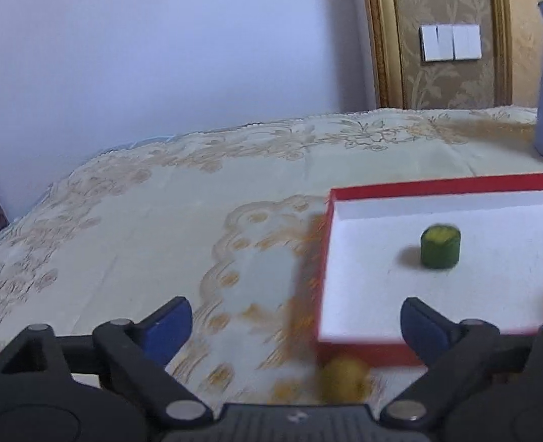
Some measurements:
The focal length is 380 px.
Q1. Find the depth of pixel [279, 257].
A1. 342 mm or so.

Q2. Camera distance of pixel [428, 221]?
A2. Its depth is about 341 mm.

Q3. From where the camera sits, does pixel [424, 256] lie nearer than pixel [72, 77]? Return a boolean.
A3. True

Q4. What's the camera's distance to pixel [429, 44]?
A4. Maybe 797 mm.

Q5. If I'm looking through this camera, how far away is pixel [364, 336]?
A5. About 247 mm from the camera.

